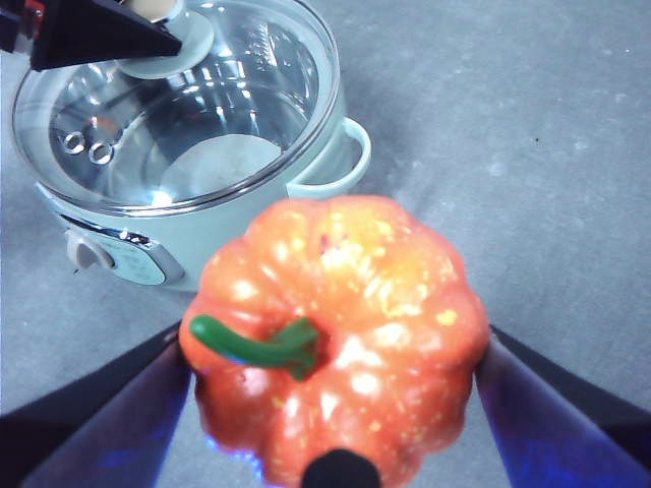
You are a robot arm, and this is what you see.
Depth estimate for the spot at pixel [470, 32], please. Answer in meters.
0.558 m

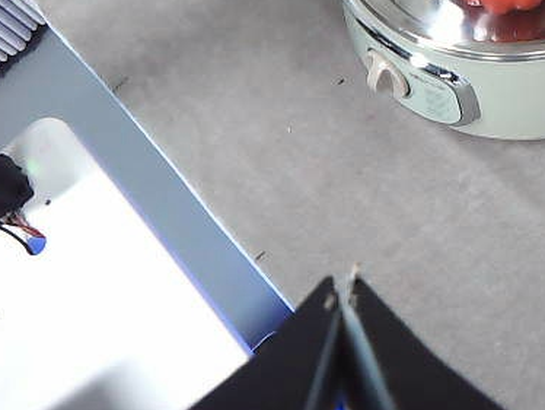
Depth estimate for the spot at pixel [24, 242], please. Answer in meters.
0.585 m

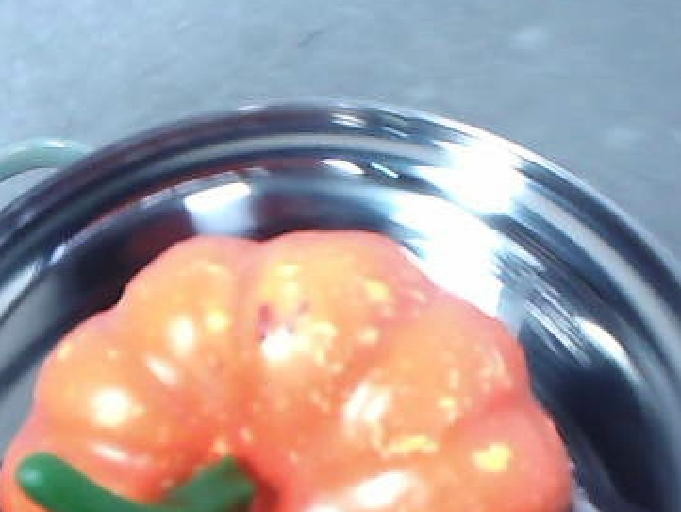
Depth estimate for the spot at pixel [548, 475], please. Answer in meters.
0.111 m

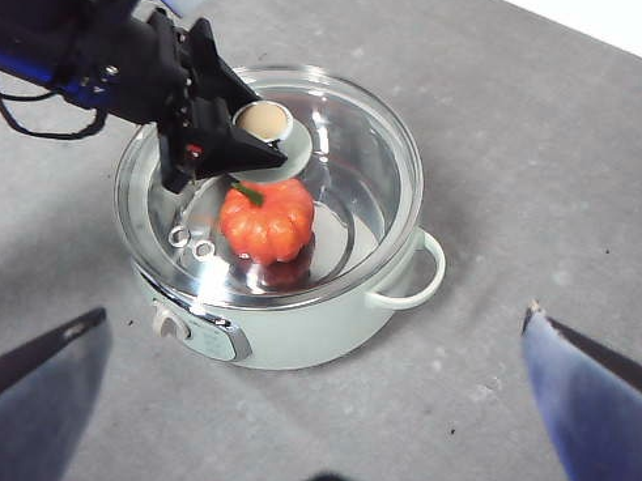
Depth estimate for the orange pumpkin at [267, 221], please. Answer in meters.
0.481 m

